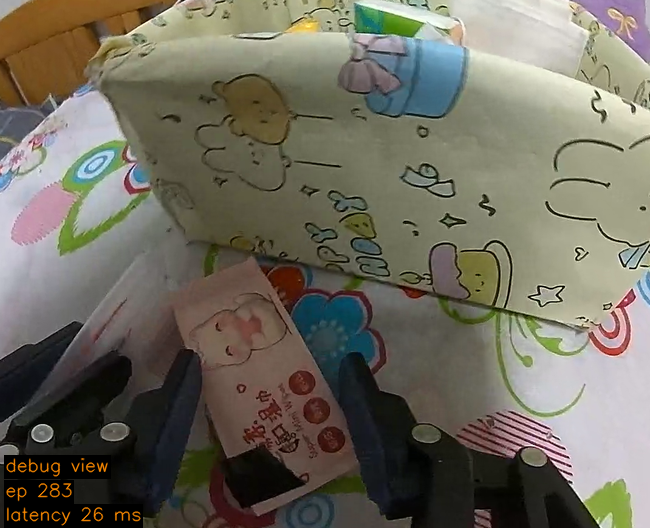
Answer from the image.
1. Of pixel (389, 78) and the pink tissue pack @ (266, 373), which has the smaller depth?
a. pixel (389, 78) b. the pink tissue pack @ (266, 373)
a
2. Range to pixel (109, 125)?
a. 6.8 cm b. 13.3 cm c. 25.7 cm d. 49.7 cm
c
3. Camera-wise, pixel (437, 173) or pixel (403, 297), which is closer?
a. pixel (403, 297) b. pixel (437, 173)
b
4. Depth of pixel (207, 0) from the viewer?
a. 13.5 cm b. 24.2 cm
a
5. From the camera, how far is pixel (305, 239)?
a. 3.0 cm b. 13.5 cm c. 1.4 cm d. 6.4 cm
b
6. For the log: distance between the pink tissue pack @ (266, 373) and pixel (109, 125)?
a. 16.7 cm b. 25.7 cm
b
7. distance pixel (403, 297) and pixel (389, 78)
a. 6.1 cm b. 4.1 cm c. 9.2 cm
c
